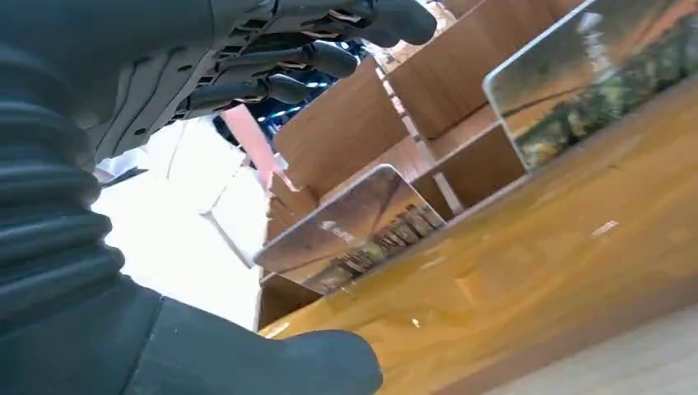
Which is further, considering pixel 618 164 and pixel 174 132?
pixel 174 132

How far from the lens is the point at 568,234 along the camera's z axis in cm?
10.9

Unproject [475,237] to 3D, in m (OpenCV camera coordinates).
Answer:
(0.038, 0.011, 0.115)

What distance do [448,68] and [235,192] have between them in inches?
21.15

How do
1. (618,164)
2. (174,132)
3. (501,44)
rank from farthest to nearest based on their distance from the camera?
1. (174,132)
2. (501,44)
3. (618,164)

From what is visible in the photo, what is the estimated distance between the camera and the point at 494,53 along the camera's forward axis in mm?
208

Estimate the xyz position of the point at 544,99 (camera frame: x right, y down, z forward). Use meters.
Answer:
(0.050, -0.028, 0.095)

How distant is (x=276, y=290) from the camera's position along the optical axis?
0.167 metres

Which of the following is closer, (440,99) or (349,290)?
(349,290)

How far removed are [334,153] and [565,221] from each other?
0.179 meters

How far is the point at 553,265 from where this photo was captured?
0.112 m

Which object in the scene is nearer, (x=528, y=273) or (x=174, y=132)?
(x=528, y=273)

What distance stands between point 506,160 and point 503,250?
41 mm

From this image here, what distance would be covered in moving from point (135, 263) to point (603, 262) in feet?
1.750

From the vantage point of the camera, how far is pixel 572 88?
94mm

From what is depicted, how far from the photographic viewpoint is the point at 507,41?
0.671 feet

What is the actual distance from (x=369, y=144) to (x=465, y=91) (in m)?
0.075

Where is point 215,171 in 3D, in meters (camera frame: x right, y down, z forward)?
(-0.266, -0.061, 0.661)

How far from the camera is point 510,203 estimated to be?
11.0cm

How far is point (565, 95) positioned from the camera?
9.6 centimetres

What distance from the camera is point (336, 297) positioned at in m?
0.131

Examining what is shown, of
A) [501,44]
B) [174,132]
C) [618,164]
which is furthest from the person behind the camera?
[174,132]

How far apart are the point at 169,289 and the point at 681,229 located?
0.548m
